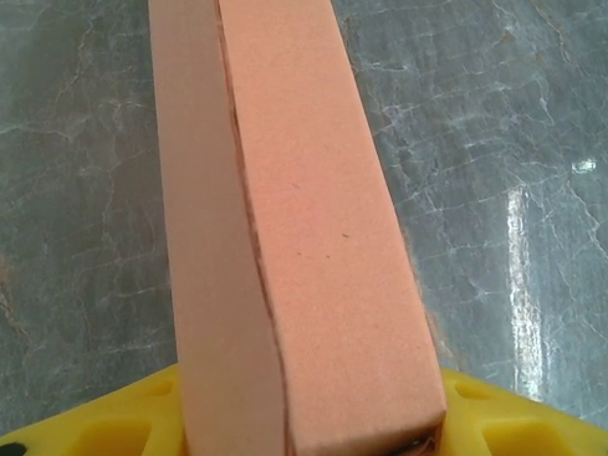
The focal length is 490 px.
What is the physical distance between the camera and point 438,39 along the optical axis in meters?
0.24

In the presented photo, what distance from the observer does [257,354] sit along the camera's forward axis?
0.06 metres

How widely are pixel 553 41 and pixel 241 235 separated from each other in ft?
0.77

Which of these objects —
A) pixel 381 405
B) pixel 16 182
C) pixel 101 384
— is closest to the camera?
pixel 381 405

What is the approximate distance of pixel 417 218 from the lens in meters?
0.21

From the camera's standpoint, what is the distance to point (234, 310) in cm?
6.8

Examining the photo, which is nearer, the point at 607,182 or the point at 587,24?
the point at 607,182

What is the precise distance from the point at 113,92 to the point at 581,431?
8.61 inches

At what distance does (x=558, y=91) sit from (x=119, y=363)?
0.755ft

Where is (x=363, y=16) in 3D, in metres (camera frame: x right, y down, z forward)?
(0.030, -0.105, 0.239)

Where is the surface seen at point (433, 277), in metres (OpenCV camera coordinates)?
(0.054, 0.021, 0.203)

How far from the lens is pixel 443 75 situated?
0.23 m

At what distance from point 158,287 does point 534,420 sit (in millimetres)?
157

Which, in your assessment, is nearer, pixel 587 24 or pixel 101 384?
pixel 101 384

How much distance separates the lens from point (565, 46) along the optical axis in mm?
238

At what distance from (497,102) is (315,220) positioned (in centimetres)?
18.9

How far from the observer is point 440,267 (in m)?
0.20

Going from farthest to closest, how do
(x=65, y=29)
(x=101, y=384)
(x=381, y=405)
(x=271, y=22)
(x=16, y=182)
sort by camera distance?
(x=65, y=29)
(x=16, y=182)
(x=101, y=384)
(x=271, y=22)
(x=381, y=405)

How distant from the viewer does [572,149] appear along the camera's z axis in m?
0.22

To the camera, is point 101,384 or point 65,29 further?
point 65,29

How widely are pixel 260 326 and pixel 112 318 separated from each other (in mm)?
149

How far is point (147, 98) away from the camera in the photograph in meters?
0.22

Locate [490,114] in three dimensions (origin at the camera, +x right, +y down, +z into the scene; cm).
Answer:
(8.7, -5.3, 22.6)
